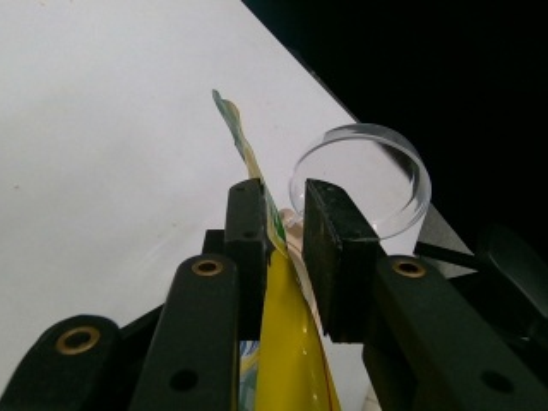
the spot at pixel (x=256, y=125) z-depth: 40 cm
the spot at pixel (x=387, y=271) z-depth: 8 cm
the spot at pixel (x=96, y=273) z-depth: 26 cm
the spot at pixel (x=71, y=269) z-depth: 25 cm
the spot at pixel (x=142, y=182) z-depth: 30 cm
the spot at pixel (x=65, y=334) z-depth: 6 cm
